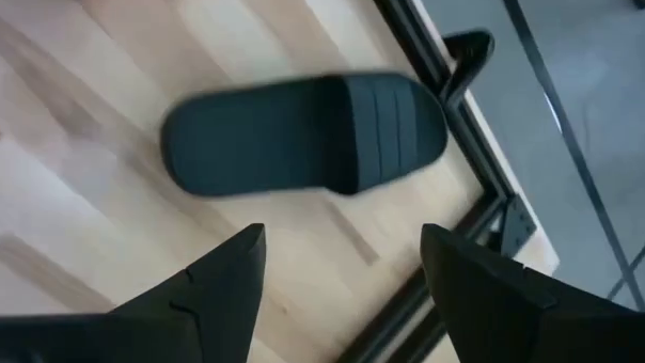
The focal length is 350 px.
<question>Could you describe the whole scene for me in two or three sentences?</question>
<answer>A single dark slip-on sandal lies on a pale wood-grain surface, seen from above. Two black gripper fingers reach in from the bottom of the view. A black frame runs along the edge of the surface on the right, with a grey tiled floor beyond it.</answer>
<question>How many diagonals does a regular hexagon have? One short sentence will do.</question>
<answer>A regular hexagon has nine diagonals.</answer>
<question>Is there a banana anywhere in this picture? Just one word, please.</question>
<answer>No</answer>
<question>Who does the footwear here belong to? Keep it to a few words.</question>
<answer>Can't tell from the photo.</answer>
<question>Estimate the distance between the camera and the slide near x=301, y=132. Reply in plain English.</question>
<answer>The slide near x=301, y=132 sits about 26.5 cm away.</answer>
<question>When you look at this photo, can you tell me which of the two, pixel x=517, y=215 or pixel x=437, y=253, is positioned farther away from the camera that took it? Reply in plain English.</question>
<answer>Pixel x=517, y=215, by depth.</answer>
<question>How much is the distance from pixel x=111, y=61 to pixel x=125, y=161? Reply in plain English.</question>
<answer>Just about 6.8 cm.</answer>
